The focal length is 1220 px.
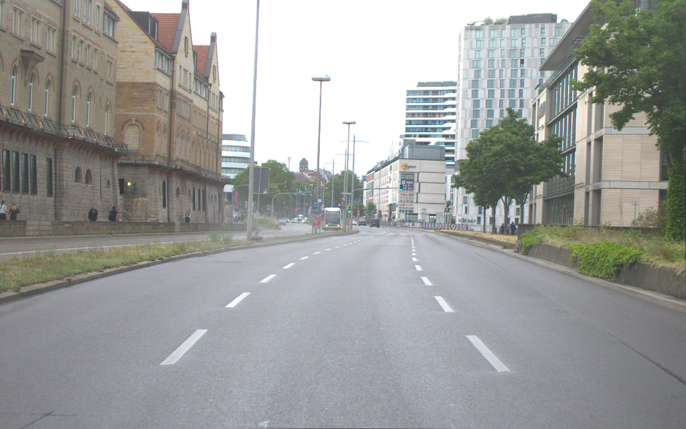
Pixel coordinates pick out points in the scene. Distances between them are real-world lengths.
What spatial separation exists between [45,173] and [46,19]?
909 cm

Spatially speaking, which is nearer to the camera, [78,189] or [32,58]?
[32,58]

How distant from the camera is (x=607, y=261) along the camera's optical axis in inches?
981

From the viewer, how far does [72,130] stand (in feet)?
255

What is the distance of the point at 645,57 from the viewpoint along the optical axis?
116ft

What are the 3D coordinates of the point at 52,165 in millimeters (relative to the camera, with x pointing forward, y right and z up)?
(74429, -17515, 2695)

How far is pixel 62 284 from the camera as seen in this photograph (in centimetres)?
1981

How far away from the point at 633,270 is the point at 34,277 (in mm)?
10899

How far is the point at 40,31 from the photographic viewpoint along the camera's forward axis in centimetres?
7155

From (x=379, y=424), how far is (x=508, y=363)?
352 centimetres

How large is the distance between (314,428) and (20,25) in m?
63.4

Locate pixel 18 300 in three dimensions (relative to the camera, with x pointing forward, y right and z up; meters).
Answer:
(16.89, -4.44, -1.24)

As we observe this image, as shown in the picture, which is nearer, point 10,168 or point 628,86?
point 628,86

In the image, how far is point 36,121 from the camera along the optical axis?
235 feet

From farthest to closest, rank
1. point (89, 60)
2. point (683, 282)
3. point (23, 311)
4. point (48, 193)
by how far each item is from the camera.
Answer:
point (89, 60), point (48, 193), point (683, 282), point (23, 311)

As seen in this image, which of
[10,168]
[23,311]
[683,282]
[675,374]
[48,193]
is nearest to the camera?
[675,374]

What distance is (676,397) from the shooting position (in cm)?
958

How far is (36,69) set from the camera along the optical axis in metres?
70.9

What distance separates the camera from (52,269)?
74.1ft

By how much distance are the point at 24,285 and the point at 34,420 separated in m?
10.3

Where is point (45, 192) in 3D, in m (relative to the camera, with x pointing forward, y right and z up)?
(72.61, -17.51, 1.03)

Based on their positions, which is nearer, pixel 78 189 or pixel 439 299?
pixel 439 299

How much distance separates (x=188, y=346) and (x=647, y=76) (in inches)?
949
